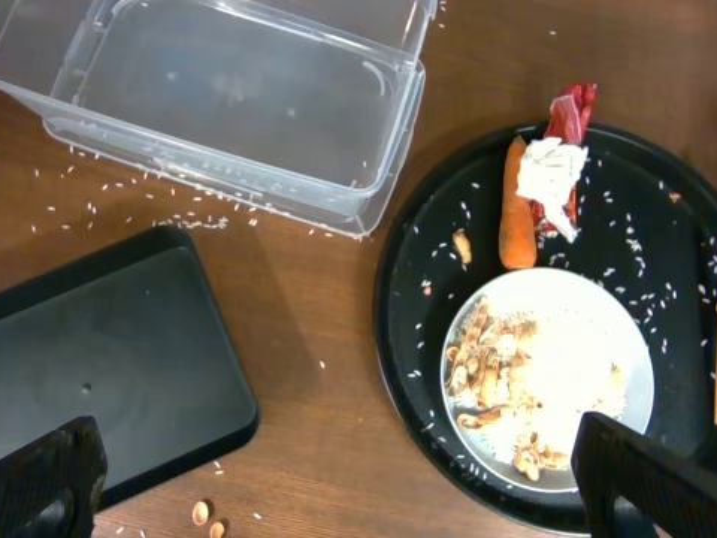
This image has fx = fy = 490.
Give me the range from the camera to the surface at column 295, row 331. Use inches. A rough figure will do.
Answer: 17 inches
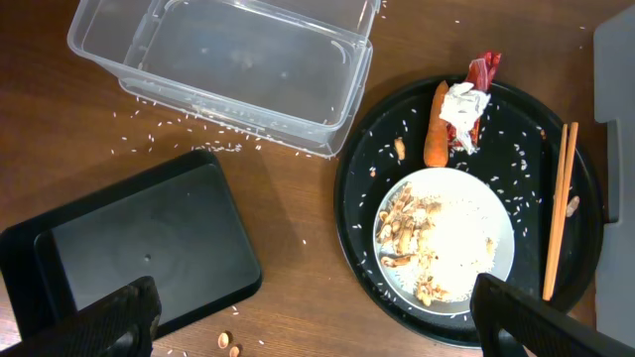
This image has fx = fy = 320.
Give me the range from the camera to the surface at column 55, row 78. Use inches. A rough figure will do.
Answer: 17 inches
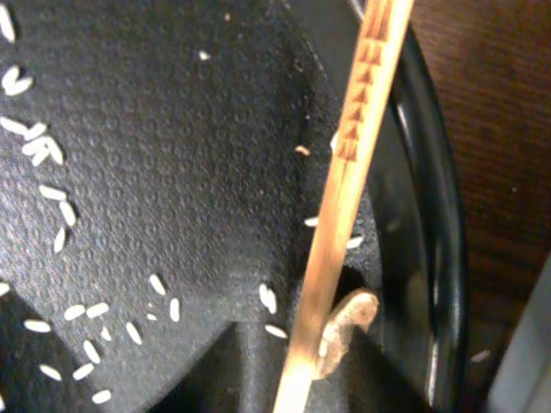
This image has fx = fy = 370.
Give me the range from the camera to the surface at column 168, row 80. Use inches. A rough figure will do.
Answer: 4 inches
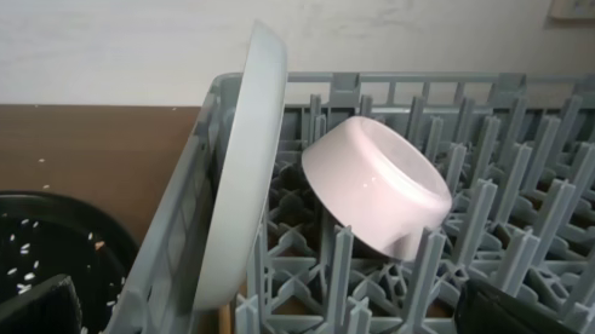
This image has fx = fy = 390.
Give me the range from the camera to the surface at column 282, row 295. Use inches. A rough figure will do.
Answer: 11 inches
